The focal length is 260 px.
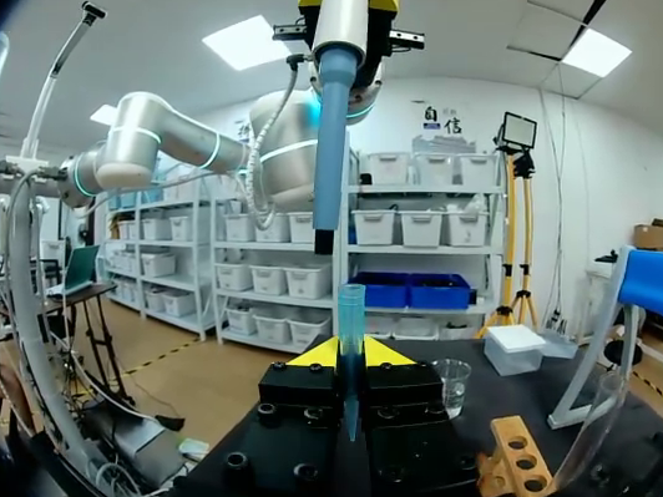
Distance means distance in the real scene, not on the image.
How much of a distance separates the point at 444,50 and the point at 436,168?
1.16 m

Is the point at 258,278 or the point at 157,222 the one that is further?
the point at 157,222

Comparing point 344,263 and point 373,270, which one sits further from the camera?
point 373,270

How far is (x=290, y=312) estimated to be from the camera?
7.482 ft

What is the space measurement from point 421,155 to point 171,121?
5.338ft

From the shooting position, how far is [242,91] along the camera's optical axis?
249.3 cm

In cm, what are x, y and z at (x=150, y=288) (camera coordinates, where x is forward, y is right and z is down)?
(273.3, -231.0, 50.8)

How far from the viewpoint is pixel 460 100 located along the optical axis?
2.02 meters

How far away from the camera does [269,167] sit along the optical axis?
0.36 meters

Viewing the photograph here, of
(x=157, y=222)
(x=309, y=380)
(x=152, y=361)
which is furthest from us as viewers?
(x=157, y=222)

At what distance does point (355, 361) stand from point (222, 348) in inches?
95.99

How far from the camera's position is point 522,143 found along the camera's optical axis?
50.68 inches

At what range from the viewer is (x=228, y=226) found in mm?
2208

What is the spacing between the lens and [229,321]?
227.1 cm

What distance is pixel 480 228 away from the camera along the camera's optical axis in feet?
5.03

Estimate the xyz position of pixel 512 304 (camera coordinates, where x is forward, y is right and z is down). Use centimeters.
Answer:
(160.8, 135.5, 43.5)

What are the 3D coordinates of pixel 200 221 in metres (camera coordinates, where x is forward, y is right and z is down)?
(2.432, -1.341, -0.270)

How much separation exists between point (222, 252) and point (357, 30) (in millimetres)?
2911

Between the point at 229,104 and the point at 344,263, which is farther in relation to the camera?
the point at 229,104

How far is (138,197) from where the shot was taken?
2590 mm

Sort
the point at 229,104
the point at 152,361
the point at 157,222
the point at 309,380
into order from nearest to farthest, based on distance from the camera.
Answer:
the point at 309,380, the point at 152,361, the point at 157,222, the point at 229,104

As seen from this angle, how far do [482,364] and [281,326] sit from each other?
1.76 meters

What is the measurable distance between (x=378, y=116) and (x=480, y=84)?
1.15m
